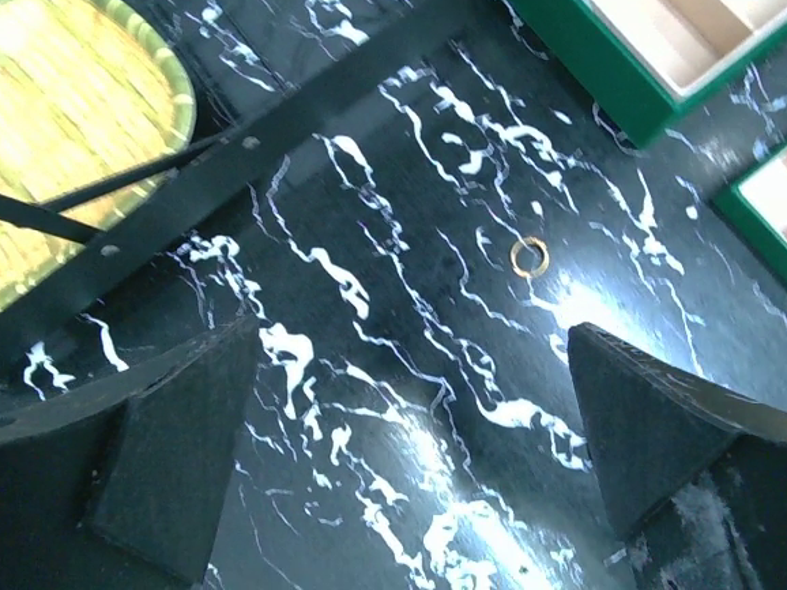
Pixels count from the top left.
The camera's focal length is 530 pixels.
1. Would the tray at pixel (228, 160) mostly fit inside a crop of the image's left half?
yes
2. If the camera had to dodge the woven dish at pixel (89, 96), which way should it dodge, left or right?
right
